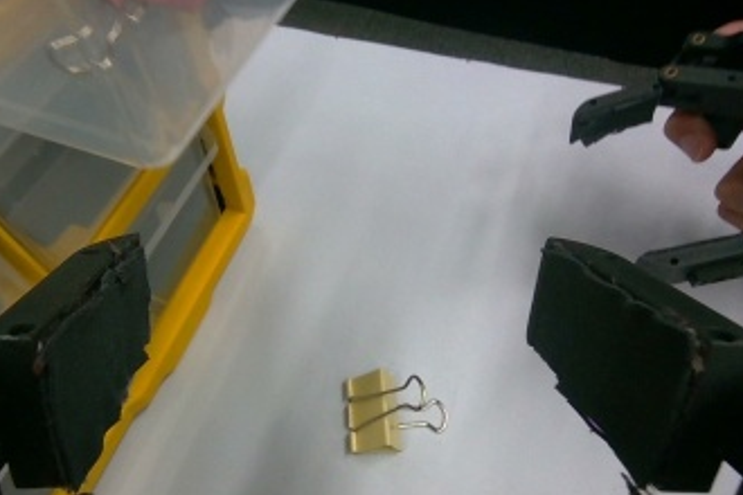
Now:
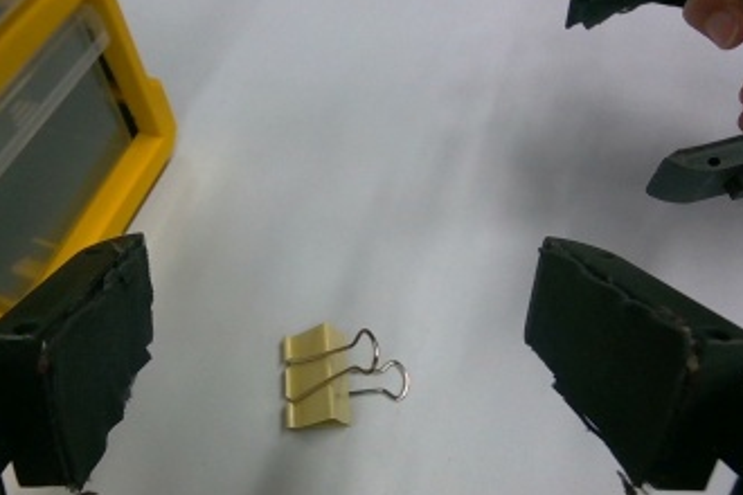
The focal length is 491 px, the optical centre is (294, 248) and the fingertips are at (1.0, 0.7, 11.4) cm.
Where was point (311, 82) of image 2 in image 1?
[362, 161]
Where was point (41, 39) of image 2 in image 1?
[176, 156]
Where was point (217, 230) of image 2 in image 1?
[287, 288]
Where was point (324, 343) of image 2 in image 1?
[381, 385]
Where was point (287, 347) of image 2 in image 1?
[349, 387]
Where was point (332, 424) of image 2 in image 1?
[387, 449]
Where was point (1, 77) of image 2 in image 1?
[151, 187]
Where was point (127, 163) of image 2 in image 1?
[217, 234]
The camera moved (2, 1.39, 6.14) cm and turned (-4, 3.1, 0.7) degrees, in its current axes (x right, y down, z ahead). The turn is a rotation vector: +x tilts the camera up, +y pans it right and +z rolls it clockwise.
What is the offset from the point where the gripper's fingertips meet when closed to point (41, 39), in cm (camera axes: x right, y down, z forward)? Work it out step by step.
Same point in image 1: (176, 156)
Lens distortion: small
Without the rotation = (176, 156) rotated by (4, -3.1, -0.7) degrees = (144, 120)
Disparity in x = 144 − 41 = 103 px
Pixels from centre = 144 − 294 = -150 px
Depth = (focal length × move right − pixels from centre × move ahead) ÷ disparity = (491 × 2 − (-150) × 6.14) ÷ 103 = (982 − (-921)) ÷ 103 = 1903 ÷ 103 = 18.5 cm
Right of the camera = (x − centre x) × depth ÷ focal length = (41 − 294) × 18.5 ÷ 491 = -9.5 cm
Down from the camera = (y − centre y) × depth ÷ focal length = (39 − 248) × 18.5 ÷ 491 = -7.9 cm
Offset = (right, down, depth) − fingertips = (-9.5, -7.9, 18.5) − (1.0, 0.7, 11.4) = (-10.5, -8.6, 7.1) cm
Would the fingertips close on that exact spot? no
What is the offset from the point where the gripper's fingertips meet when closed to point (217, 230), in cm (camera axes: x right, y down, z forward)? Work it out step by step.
Same point in image 1: (287, 288)
Lens distortion: small
Without the rotation = (287, 288) rotated by (4, -3.1, -0.7) degrees = (261, 254)
Disparity in x = 261 − 217 = 44 px
Pixels from centre = 261 − 294 = -33 px
Depth = (focal length × move right − pixels from centre × move ahead) ÷ disparity = (491 × 2 − (-33) × 6.14) ÷ 44 = (982 − (-202.62)) ÷ 44 = 1184.62 ÷ 44 = 26.9 cm
Right of the camera = (x − centre x) × depth ÷ focal length = (217 − 294) × 26.9 ÷ 491 = -4.2 cm
Down from the camera = (y − centre y) × depth ÷ focal length = (230 − 248) × 26.9 ÷ 491 = -1.0 cm
Offset = (right, down, depth) − fingertips = (-4.2, -1.0, 26.9) − (1.0, 0.7, 11.4) = (-5.2, -1.7, 15.5) cm
Would the fingertips close on that exact spot? no
